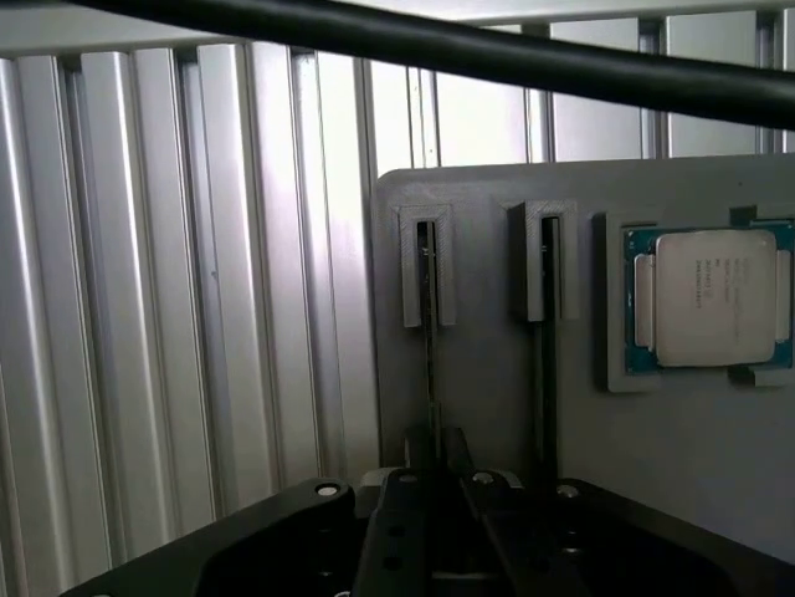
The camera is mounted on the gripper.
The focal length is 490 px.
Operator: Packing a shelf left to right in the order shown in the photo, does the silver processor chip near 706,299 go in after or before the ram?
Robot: after
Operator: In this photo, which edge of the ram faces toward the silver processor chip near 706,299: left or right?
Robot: right
